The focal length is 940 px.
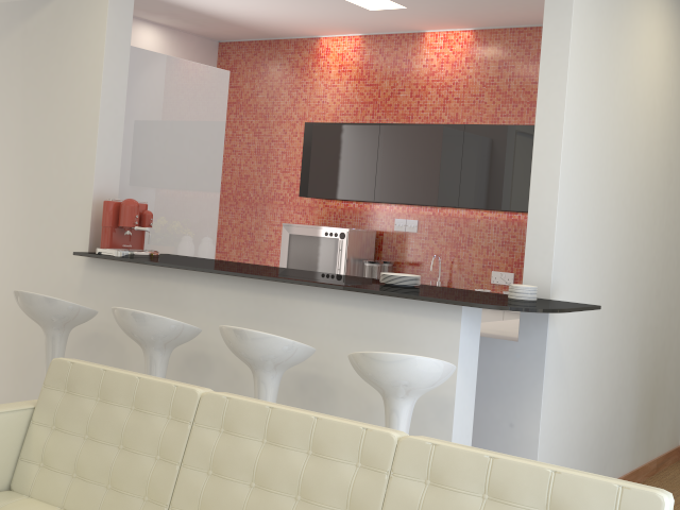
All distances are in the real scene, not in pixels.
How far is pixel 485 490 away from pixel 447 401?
1707mm

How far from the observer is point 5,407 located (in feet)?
11.7

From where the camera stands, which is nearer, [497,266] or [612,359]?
[612,359]

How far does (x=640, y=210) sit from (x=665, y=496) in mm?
3578

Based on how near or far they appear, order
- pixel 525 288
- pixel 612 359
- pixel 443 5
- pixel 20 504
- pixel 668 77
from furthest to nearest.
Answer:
pixel 443 5, pixel 668 77, pixel 612 359, pixel 525 288, pixel 20 504

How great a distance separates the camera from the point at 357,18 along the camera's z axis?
25.4 ft

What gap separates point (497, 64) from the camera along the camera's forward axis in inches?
298

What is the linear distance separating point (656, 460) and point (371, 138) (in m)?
3.42

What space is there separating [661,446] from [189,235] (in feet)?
11.6

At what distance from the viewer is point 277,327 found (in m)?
4.83

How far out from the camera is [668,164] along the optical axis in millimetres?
5972

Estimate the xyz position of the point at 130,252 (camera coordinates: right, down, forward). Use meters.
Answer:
(-1.19, -0.02, 5.48)

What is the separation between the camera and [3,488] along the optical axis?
11.6ft

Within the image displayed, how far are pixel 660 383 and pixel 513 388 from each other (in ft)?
6.33

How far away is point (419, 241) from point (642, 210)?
2.64 metres

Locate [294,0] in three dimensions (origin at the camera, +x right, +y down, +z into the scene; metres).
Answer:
(-0.35, -1.98, 7.31)

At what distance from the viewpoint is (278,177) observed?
29.3 ft

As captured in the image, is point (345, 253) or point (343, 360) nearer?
point (343, 360)

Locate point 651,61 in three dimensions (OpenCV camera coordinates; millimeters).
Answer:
(1892, -1177, 5554)

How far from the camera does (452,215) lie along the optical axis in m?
7.80

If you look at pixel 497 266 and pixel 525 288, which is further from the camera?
pixel 497 266

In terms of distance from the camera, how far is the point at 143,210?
572cm

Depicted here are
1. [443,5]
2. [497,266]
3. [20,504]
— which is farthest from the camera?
[497,266]
